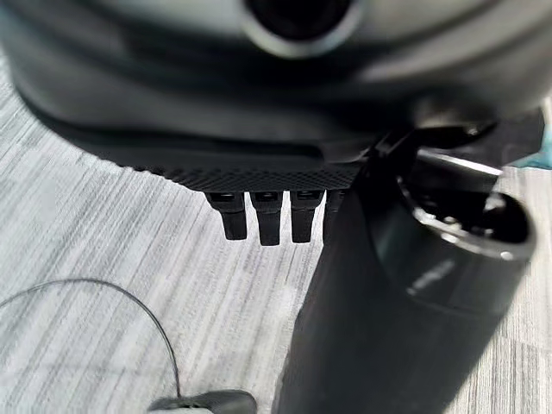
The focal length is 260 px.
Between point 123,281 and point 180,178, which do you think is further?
point 123,281

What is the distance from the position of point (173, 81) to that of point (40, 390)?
0.724 m

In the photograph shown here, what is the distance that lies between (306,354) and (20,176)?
0.878m

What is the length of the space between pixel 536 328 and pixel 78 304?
3.536 ft

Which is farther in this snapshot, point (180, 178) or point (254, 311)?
point (254, 311)

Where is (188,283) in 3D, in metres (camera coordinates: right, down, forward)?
(-0.225, 0.149, 0.589)

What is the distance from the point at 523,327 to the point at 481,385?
0.198m

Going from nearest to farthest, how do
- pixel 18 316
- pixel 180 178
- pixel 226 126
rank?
1. pixel 226 126
2. pixel 180 178
3. pixel 18 316

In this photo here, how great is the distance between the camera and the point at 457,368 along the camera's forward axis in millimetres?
55

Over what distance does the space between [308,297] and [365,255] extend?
39mm

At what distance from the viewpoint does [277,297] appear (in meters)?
0.612

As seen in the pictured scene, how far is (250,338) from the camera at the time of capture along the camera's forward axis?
57.8 centimetres

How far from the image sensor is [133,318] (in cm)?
54.5

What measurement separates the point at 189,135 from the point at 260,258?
0.584 meters

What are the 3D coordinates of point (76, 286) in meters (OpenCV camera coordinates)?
(-0.455, 0.150, 0.561)

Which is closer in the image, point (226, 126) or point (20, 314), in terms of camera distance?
point (226, 126)

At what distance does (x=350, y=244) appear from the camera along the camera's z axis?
6.8 centimetres

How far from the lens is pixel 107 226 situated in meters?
0.625

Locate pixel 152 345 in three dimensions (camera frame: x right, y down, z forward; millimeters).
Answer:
(-276, 260, 531)

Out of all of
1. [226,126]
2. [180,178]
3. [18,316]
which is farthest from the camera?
[18,316]

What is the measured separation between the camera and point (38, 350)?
511 millimetres

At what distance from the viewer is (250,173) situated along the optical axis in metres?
0.079

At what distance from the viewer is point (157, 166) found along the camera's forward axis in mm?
72
